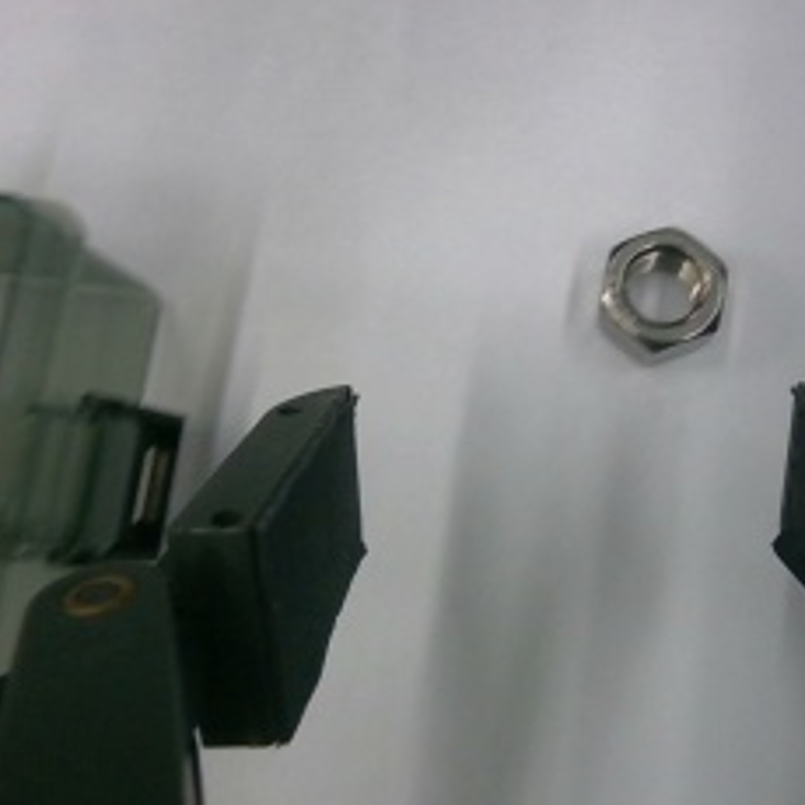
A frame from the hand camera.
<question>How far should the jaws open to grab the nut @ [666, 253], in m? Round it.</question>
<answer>0.02 m</answer>
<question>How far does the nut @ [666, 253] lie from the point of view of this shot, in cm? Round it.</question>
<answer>14 cm</answer>
